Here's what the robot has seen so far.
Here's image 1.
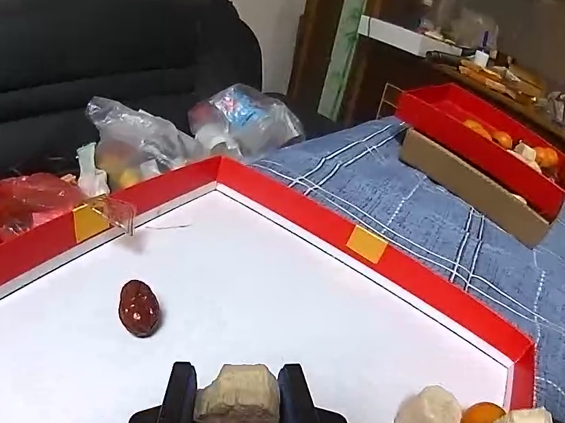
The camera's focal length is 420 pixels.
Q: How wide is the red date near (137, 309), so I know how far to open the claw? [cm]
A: 2.0 cm.
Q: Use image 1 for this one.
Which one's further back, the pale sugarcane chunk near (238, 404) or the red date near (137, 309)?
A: The red date.
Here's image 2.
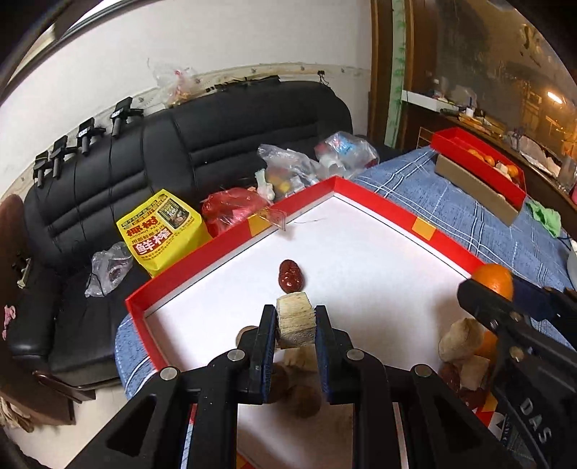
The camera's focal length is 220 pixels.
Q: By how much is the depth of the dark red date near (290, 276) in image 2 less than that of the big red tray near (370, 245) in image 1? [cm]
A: 10.0 cm.
